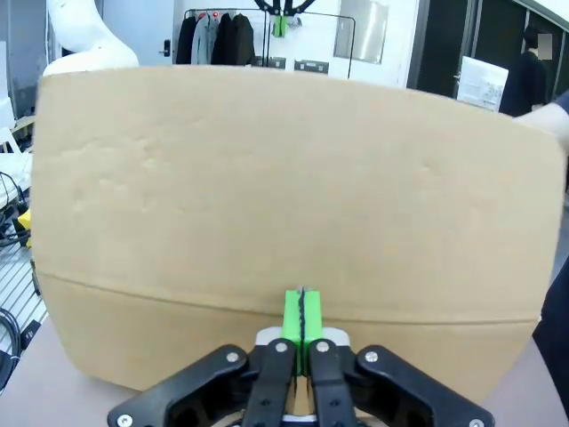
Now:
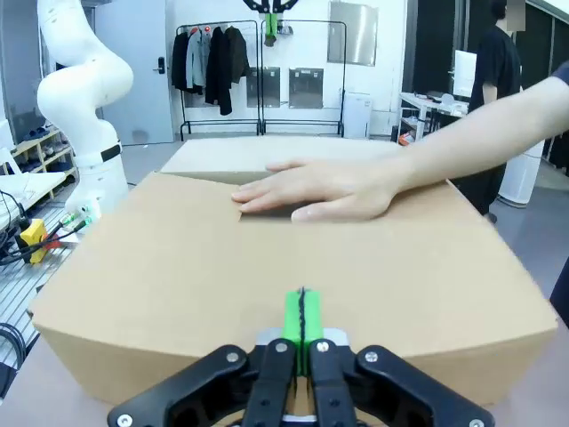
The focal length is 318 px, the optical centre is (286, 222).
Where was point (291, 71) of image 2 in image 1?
[296, 63]
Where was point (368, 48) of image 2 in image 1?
[375, 45]
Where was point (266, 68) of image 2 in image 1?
[271, 58]
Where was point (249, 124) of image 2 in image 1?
hidden
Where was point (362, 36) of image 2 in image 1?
[370, 32]
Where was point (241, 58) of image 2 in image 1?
[247, 46]
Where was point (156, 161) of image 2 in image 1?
hidden
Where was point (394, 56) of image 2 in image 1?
[401, 55]
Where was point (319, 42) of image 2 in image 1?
[327, 35]
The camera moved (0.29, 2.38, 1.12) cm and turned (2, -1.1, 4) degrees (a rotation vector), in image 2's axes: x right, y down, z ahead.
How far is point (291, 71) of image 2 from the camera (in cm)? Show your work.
Same point in image 1: (296, 63)
Lens distortion: too large to triangulate
Depth ≈ 358.5 cm
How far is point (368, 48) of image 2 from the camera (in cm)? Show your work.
Same point in image 1: (375, 45)
Lens distortion: too large to triangulate
Depth ≈ 338.8 cm
